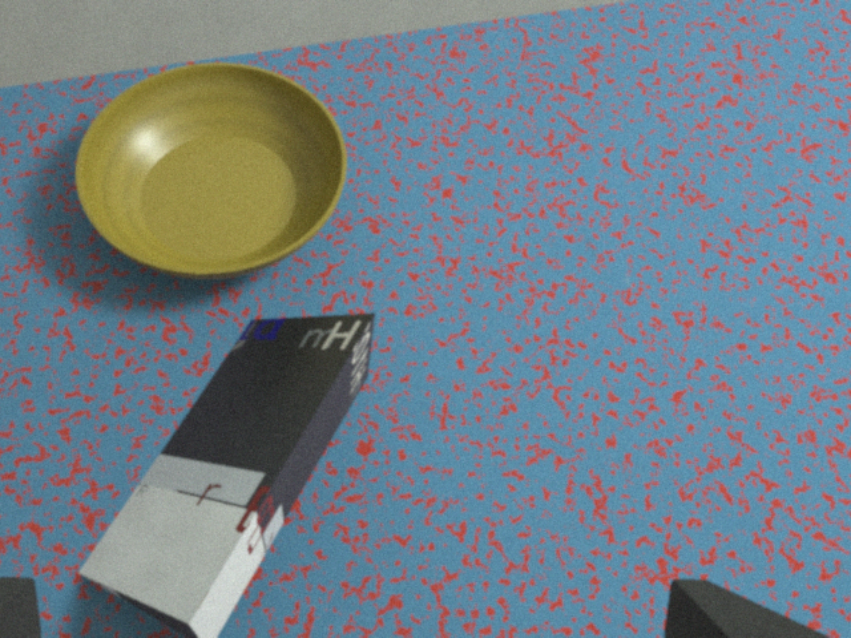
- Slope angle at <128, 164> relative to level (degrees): 38
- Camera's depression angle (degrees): 60
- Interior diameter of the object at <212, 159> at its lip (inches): 3
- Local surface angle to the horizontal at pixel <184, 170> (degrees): 0
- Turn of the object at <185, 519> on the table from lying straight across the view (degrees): 64
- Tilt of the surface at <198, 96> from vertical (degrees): 41
